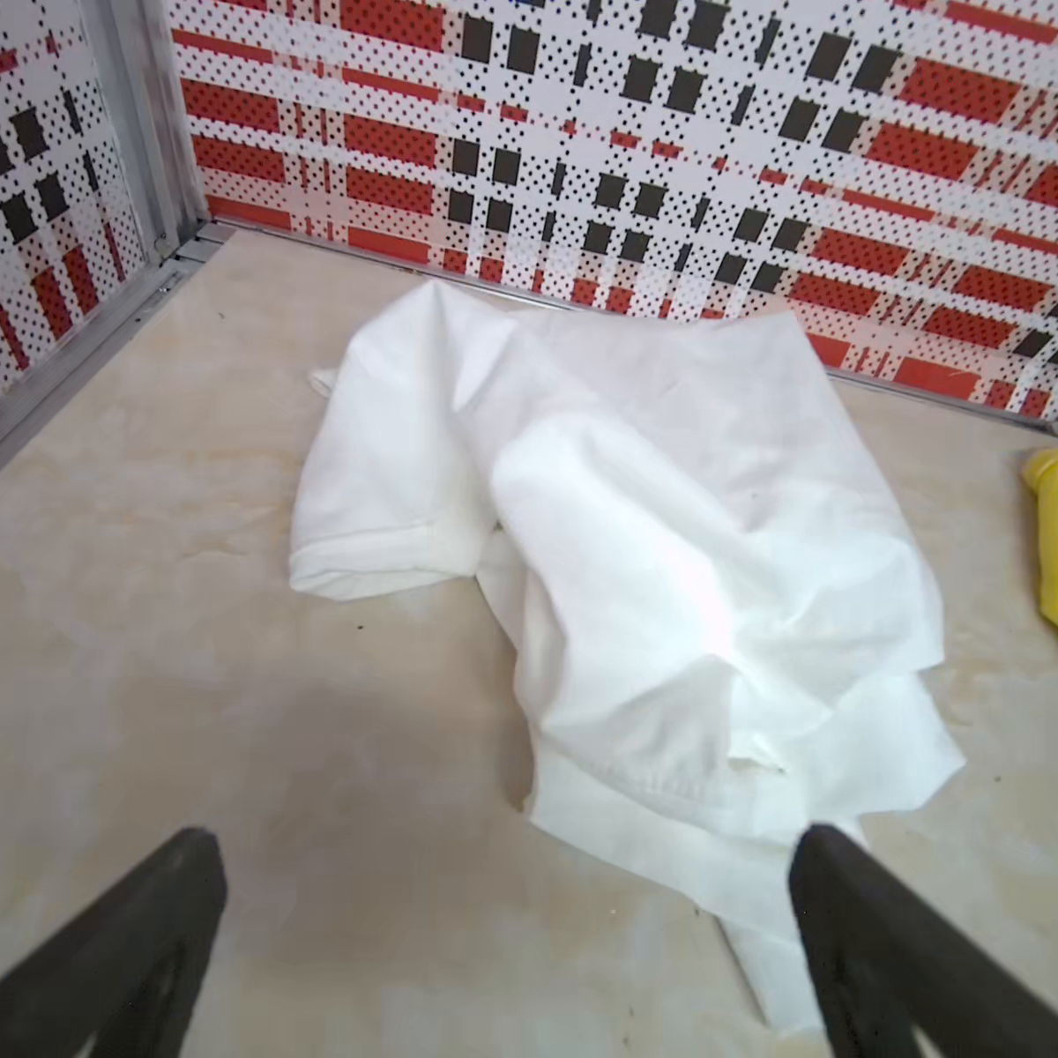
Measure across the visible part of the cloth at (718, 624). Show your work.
True size ≈ 27.7 cm
Edges: (393, 304), (904, 808)
Size in pixels = √((904 − 393)² + (808 − 304)²) = 718 px
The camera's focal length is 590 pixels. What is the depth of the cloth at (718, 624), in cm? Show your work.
Distance from the camera = focal length × true size ÷ size in pixels = 590 × 27.7 ÷ 718 = 22.8 cm
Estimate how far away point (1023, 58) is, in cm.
35.9
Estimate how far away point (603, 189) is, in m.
0.45
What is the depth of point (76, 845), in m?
0.20
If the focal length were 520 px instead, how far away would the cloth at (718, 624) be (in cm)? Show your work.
Distance from the camera = focal length × true size ÷ size in pixels = 520 × 27.7 ÷ 718 = 20.1 cm
